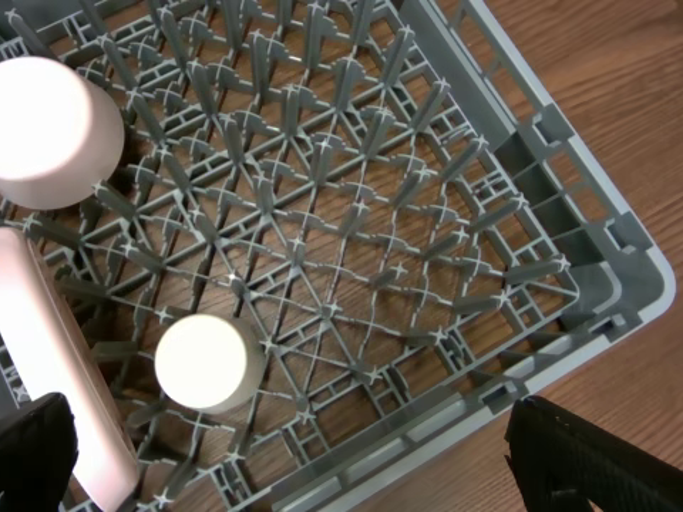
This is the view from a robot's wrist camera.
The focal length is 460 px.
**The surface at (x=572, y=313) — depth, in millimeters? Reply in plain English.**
The distance from the camera to the surface at (x=572, y=313) is 414 millimeters.

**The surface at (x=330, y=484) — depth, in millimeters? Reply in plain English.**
The distance from the camera to the surface at (x=330, y=484) is 325 millimeters.

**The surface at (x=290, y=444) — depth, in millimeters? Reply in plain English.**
The distance from the camera to the surface at (x=290, y=444) is 379 millimeters.

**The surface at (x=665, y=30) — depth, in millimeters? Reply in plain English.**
The distance from the camera to the surface at (x=665, y=30) is 501 millimeters.

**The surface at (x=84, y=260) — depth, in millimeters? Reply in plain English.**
The distance from the camera to the surface at (x=84, y=260) is 379 millimeters.

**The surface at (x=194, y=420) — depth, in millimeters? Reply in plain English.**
The distance from the camera to the surface at (x=194, y=420) is 363 millimeters.

